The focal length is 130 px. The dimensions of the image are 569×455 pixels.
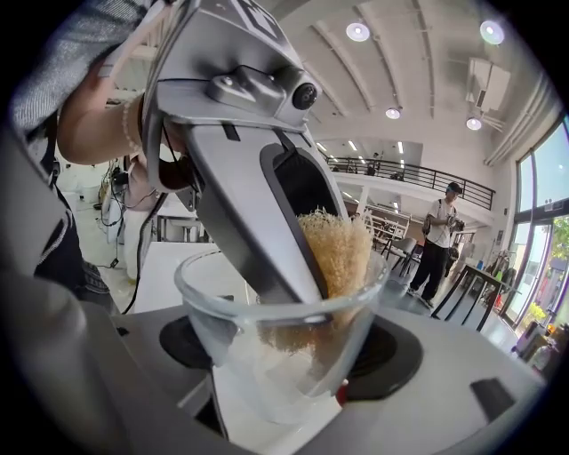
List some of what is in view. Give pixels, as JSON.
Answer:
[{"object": "clear glass cup", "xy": [266, 355]}]

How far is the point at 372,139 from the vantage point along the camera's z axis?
4957 millimetres

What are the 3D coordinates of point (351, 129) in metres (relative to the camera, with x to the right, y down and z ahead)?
(3.170, -4.903, 5.198)

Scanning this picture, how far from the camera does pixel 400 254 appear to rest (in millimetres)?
2067

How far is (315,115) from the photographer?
5808 mm

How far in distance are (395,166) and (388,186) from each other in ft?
3.67

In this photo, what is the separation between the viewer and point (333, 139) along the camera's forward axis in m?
5.98

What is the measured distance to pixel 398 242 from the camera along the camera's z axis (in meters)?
1.98

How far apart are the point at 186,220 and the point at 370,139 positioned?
24.545 ft

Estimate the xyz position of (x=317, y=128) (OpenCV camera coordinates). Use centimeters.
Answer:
(177.9, -570.5, 632.2)

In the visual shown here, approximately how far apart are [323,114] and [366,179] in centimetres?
423.5

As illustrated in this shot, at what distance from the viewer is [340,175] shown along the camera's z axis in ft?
19.08

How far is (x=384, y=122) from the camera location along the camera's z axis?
4.10 metres

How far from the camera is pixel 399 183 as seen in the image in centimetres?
403.4
